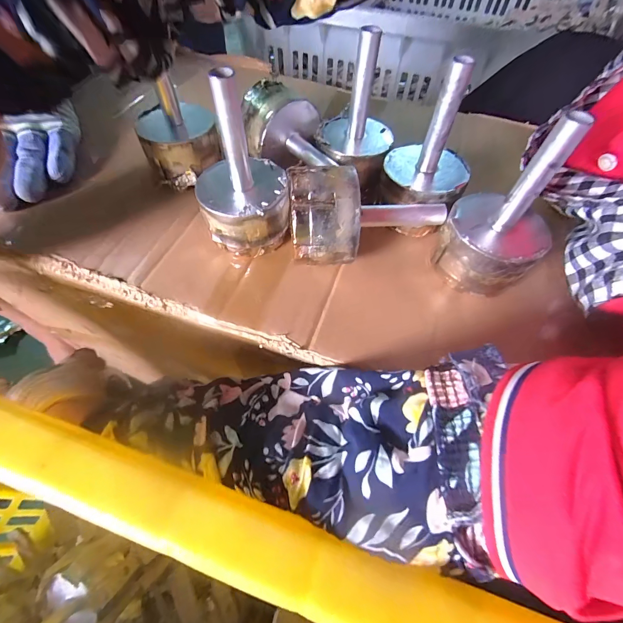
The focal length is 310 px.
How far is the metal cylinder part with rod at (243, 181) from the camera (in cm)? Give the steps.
Edge pixels: (209, 71), (280, 245)
Physical size: about 12.2 cm
Size in the image = sqrt((280 - 209)^2 + (245 - 71)^2) = 188 px
Distance = focal length * physical size / size in the image = 310 * 12.2 / 188 = 20.1 cm
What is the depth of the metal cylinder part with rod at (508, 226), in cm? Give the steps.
Edge pixels: (433, 254), (590, 127)
Physical size: about 12.2 cm
Size in the image = sqrt((590 - 433)^2 + (254 - 127)^2) = 202 px
Distance = focal length * physical size / size in the image = 310 * 12.2 / 202 = 18.7 cm
